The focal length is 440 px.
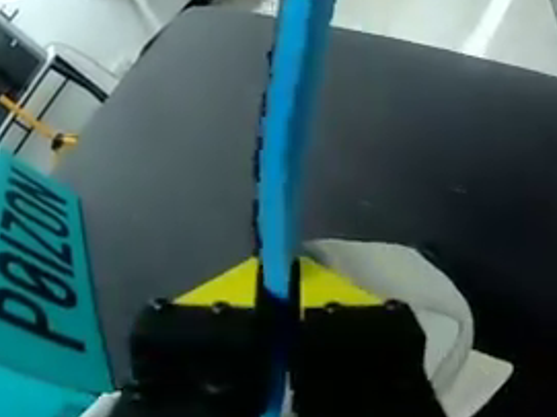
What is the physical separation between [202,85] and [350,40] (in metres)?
0.238

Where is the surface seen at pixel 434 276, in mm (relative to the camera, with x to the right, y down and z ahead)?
(63, 30, 169)

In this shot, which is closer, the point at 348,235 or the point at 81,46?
the point at 348,235

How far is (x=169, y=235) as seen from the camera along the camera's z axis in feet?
1.437

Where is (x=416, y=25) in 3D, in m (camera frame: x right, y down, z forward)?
(0.521, -0.659, 1.448)

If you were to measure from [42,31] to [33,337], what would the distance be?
9.130 ft

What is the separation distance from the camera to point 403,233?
0.269 metres

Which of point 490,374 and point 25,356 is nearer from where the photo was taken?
point 490,374

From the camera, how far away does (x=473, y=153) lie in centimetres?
25.9

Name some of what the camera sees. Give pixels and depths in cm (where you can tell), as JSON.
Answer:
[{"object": "sneaker", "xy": [436, 335]}, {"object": "shoebox", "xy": [5, 305], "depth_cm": 34.2}]

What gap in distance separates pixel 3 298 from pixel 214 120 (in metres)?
0.308

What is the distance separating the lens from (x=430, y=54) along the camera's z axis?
322mm

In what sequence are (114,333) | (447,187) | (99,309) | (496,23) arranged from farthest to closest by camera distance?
1. (496,23)
2. (99,309)
3. (114,333)
4. (447,187)

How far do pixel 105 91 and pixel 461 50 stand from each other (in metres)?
2.479

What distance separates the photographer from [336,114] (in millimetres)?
362

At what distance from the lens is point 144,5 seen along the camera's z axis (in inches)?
95.04

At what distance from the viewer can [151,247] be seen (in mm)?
448

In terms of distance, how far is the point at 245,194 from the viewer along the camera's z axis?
39.0 centimetres
